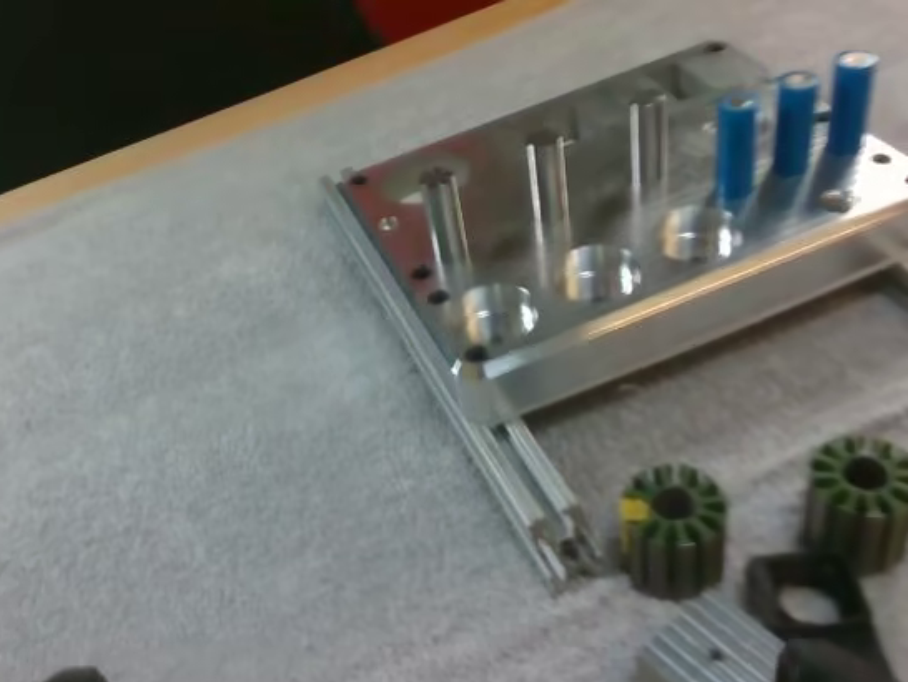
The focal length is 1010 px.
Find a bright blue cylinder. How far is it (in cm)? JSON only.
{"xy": [735, 115], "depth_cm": 45.0}
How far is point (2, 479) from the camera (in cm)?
52.0
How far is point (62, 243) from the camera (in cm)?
66.8
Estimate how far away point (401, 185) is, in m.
0.556
